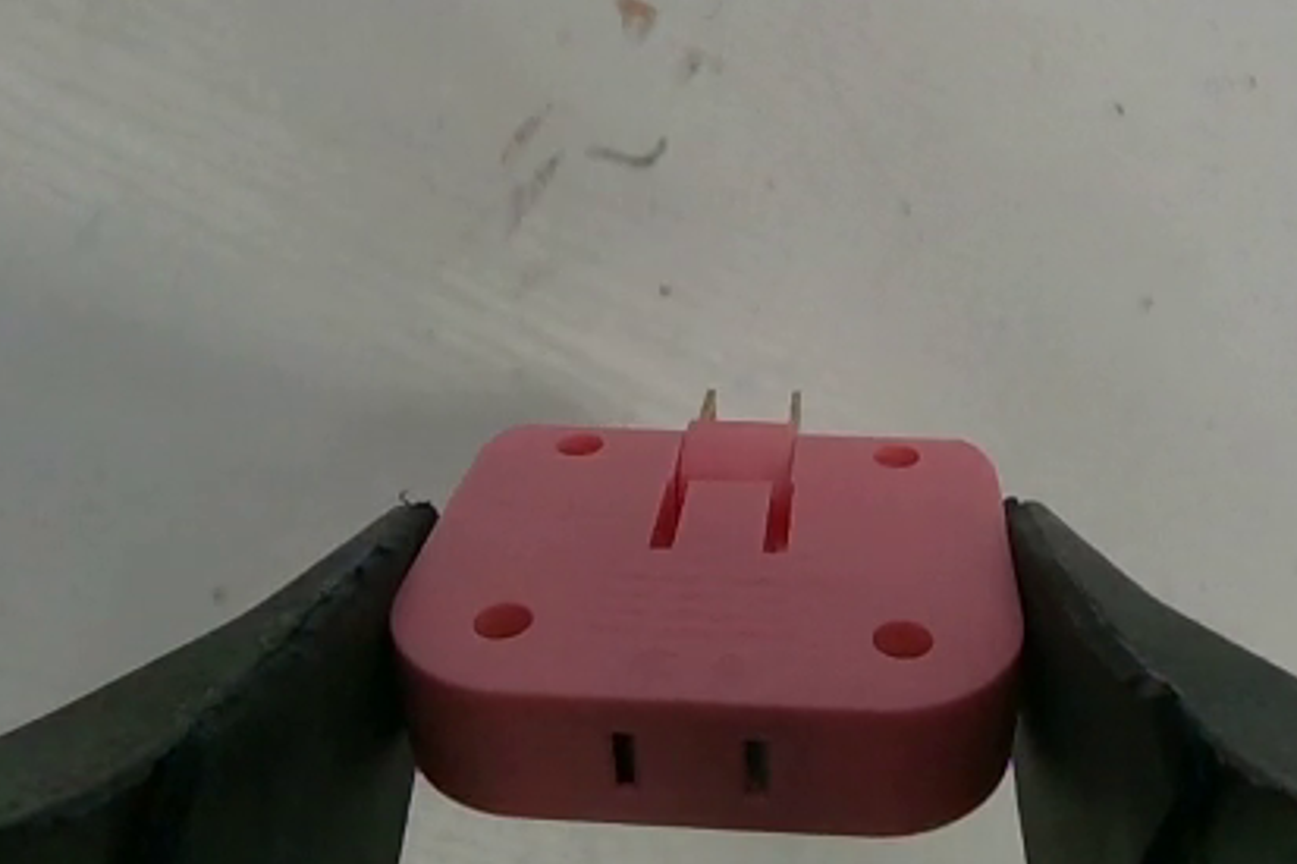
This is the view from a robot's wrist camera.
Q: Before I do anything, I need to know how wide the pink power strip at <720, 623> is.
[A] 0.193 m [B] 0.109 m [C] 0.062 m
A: [C] 0.062 m
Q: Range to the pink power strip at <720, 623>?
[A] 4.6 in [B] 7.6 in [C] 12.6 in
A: [A] 4.6 in
